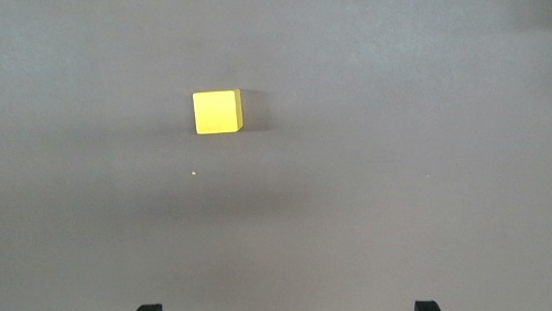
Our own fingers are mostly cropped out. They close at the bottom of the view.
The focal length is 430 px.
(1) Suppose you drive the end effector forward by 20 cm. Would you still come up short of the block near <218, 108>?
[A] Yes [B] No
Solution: [A]
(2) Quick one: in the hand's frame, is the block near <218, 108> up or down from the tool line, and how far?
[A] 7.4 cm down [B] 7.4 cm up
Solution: [B]
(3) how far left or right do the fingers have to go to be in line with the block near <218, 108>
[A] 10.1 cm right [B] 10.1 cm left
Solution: [B]
